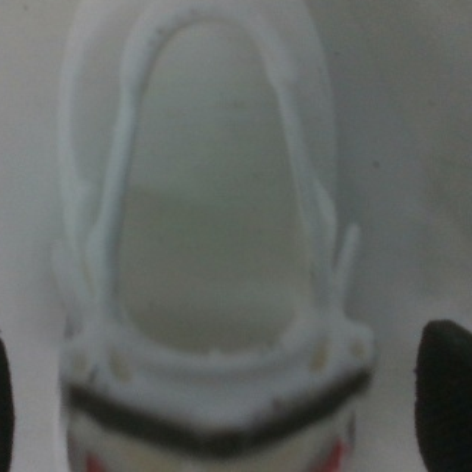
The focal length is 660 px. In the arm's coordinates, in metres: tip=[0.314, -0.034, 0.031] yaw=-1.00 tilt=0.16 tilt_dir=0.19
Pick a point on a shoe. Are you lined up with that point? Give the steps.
Shoe: pixel (206, 222)
Spot straight below the gripper: (219, 370)
Gap right in the image ≈ 0.001 m
Gap up in the image ≈ 0.023 m
Image right, in the arm's axes = (cos(yaw), sin(yaw)) = (cos(-1.00), sin(-1.00)) = (0.540, -0.841)
Image up, in the arm's axes = (-sin(yaw), cos(yaw)) = (0.841, 0.540)
Move = gap right × image right + gap up × image up = 0.001 × (0.540, -0.841) + 0.023 × (0.841, 0.540) = (0.020, 0.012) m
Goal = tip + move = (0.314, -0.034) + (0.020, 0.012) = (0.334, -0.022) m
Distance to move = √(0.020² + 0.012²) = 0.023 m
Lined up (within 0.02 m)? 0.023 ≥ 0.02, so no
